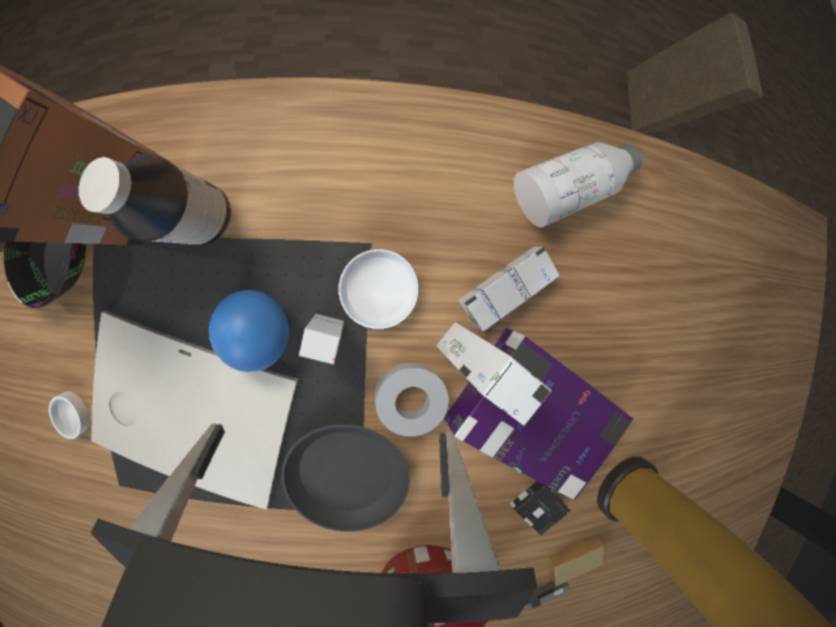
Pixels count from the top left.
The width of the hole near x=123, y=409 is 0.037 m.
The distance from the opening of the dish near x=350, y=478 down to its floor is 0.017 m.
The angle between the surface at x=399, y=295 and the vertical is 89 degrees.
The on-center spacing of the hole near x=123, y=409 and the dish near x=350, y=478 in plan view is 0.243 m.
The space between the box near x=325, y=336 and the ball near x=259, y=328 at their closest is 0.016 m.
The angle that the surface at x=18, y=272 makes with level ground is 74 degrees.
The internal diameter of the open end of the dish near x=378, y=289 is 0.065 m.
